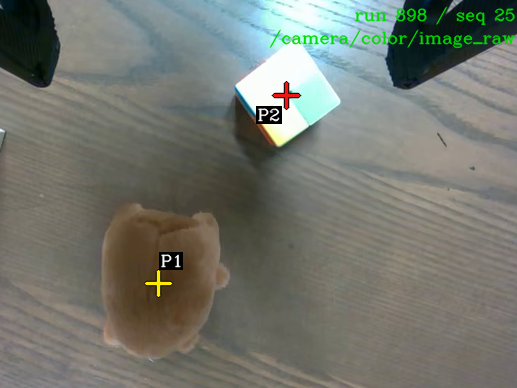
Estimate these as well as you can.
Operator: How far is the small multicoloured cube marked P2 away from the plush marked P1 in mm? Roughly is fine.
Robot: 144
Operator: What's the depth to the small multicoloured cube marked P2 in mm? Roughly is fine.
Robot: 222
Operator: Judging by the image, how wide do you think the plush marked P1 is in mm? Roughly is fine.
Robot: 97
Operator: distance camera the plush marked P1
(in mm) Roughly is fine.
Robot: 222
